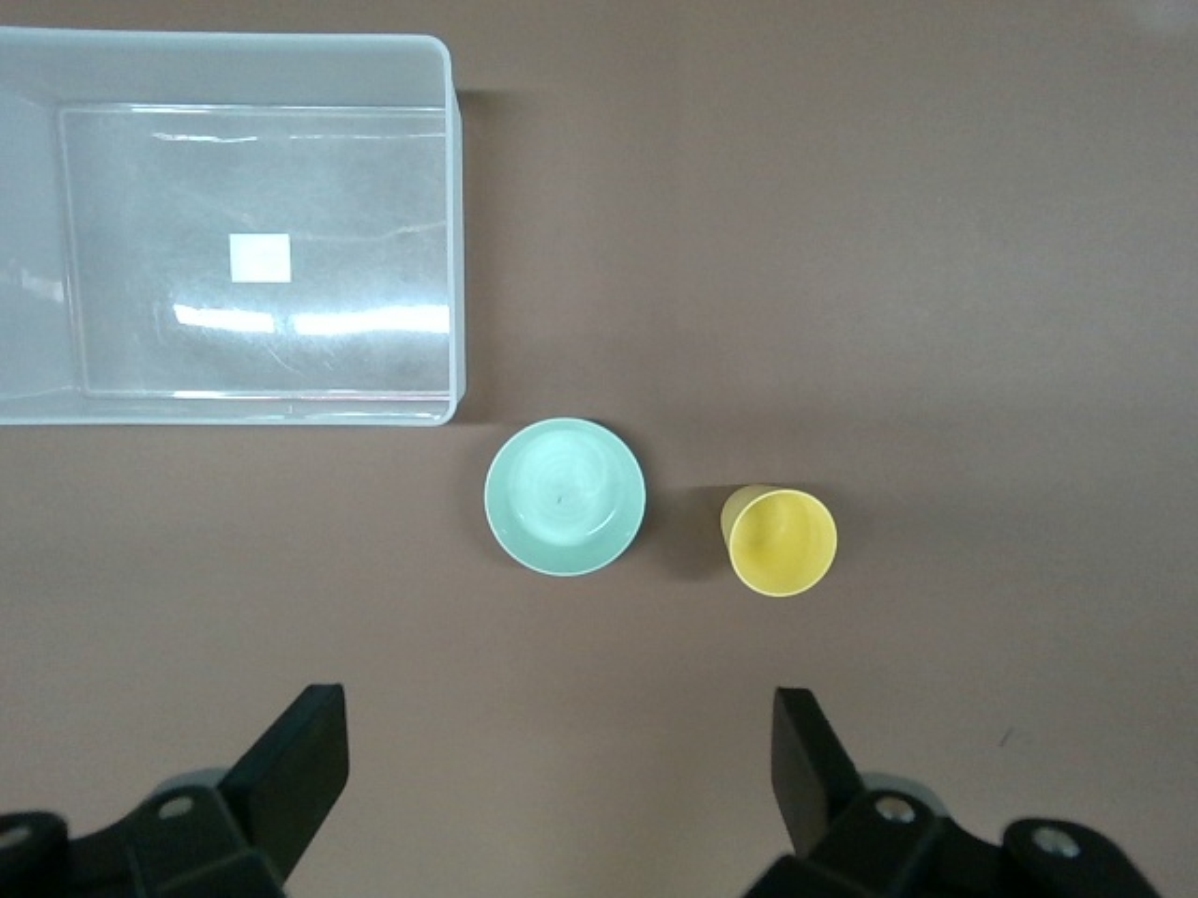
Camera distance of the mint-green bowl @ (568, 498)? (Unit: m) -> 0.582 meters.
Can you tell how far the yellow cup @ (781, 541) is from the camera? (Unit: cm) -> 57.2 centimeters.
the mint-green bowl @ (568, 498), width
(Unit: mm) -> 125 millimeters.
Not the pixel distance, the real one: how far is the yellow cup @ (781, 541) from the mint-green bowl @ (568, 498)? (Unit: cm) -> 17.2 centimeters.
